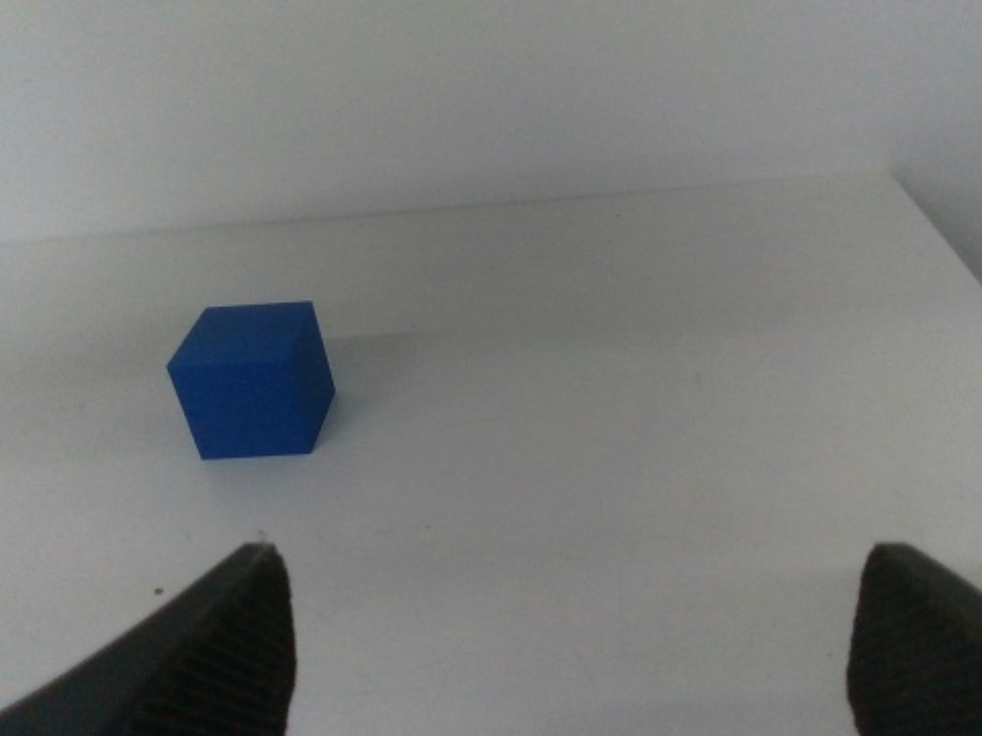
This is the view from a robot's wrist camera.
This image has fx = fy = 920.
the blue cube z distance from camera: 0.389 metres.
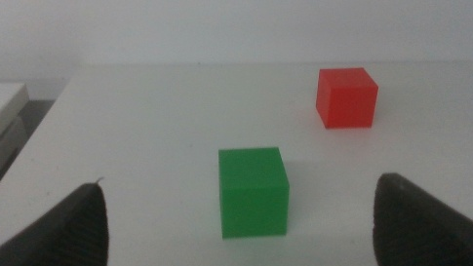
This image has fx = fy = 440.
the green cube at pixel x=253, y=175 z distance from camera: 0.339 metres.
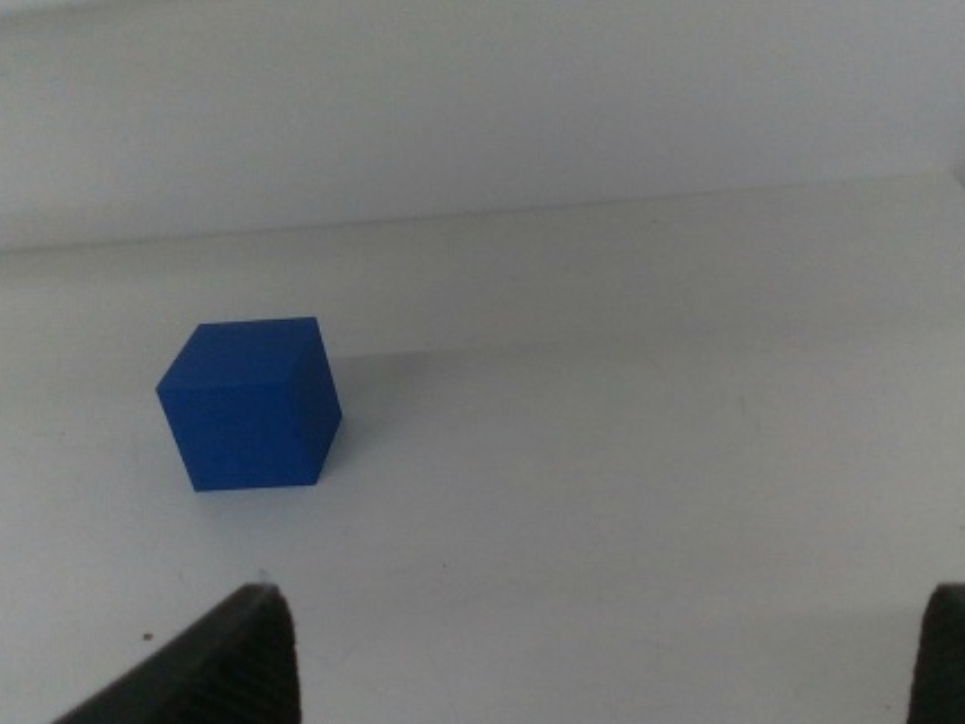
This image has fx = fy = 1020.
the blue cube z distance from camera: 0.390 metres.
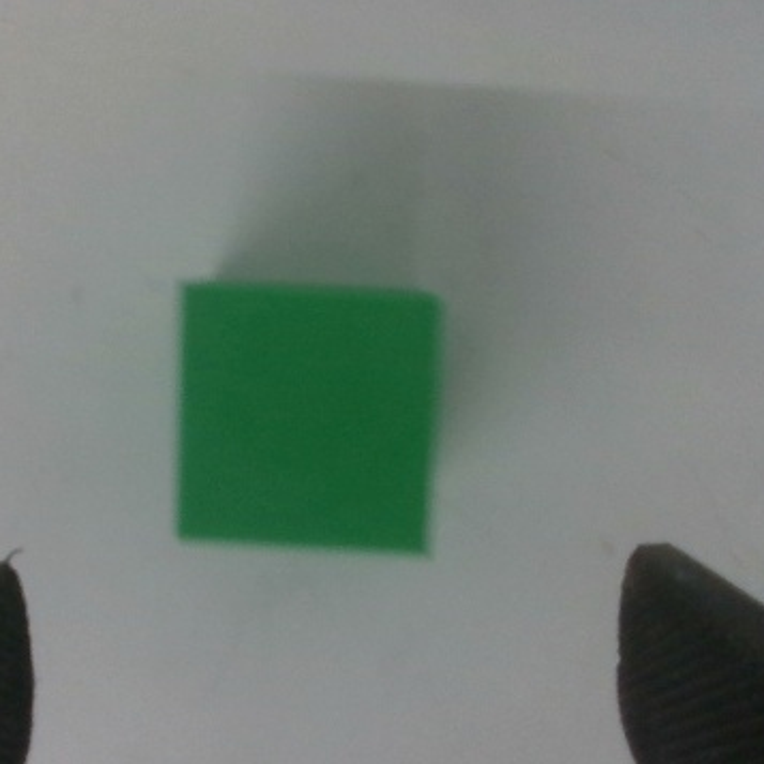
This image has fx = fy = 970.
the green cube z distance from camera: 0.182 metres.
